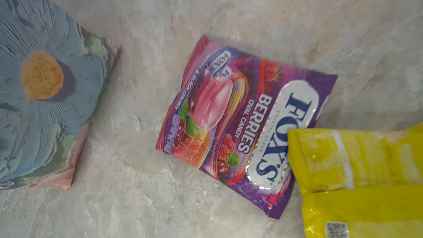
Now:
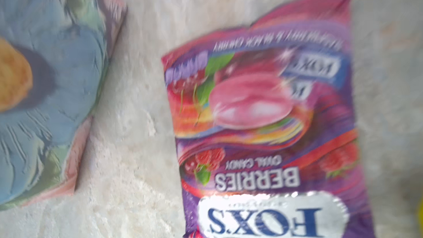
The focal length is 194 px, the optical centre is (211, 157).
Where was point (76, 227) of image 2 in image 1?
[69, 217]
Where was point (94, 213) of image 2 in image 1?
[87, 202]
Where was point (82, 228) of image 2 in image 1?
[75, 217]
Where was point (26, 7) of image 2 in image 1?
[65, 41]
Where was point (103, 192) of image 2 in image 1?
[96, 182]
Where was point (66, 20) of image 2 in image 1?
[85, 50]
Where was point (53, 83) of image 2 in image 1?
[73, 87]
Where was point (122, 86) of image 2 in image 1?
[115, 98]
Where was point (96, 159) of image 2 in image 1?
[91, 155]
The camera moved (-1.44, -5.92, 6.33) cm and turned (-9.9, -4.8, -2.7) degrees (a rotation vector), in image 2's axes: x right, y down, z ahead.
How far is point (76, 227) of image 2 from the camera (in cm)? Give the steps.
In image 1: (69, 217)
Lens distortion: small, but non-square pixels can throw off triangulation
Depth by eye: about 24.0 cm
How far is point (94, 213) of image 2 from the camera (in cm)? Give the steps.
In image 1: (87, 202)
Lens distortion: small
Corrected for the turn = (87, 202) rotated by (9.9, 4.8, 2.7) degrees = (110, 161)
Parallax in y = 161 - 213 = -52 px
Pixels from centre = 161 - 157 = 4 px
Depth = (focal length * move down - pixels from centre * move ahead) / parallax = (194 * (-5.92) - 4 * 6.33) / (-52) = (-1148.48 - 25.32) / (-52) = -1173.8 / (-52) = 22.6 cm
